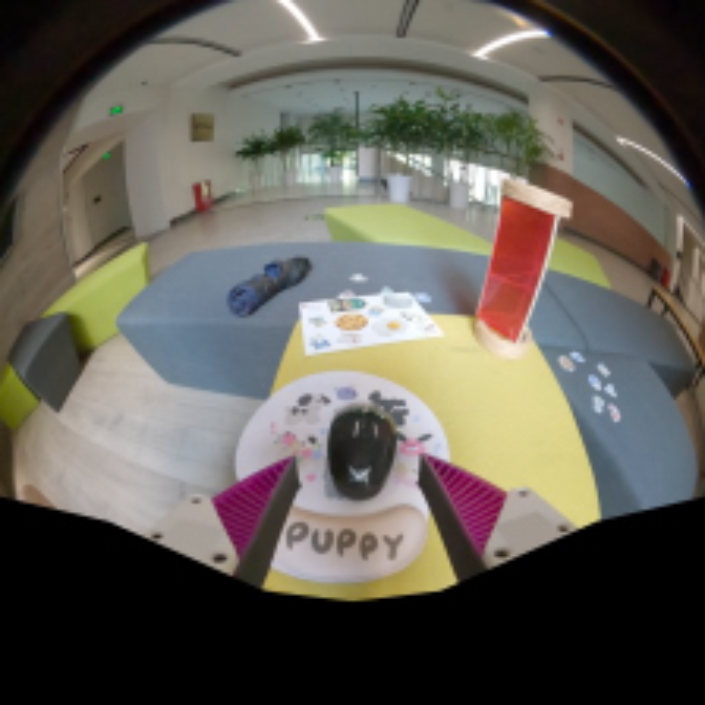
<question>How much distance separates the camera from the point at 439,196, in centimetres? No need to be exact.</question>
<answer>375 cm</answer>
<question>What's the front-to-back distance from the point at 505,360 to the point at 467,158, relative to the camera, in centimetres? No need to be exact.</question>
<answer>284 cm</answer>
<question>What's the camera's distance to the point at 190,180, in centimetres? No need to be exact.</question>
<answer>358 cm</answer>
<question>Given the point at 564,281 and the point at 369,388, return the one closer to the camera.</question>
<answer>the point at 369,388</answer>
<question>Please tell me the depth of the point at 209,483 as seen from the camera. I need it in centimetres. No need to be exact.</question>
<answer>61 cm</answer>
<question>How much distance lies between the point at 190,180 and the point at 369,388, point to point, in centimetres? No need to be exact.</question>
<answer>541 cm</answer>
